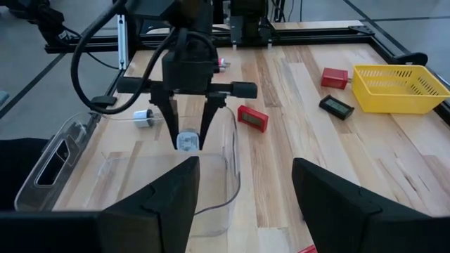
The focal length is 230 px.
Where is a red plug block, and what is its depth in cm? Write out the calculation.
Position in the image: (335, 76)
Edge pixels: (322, 76), (347, 80)
Apparent size = √((347 - 322)² + (80 - 76)²) = 25 px
True size ≈ 5.8 cm
Depth = focal length · true size / apparent size = 230 · 5.8 / 25 = 53.4 cm
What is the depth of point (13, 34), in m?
2.91
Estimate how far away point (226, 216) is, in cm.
34.2
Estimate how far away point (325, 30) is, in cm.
73.8
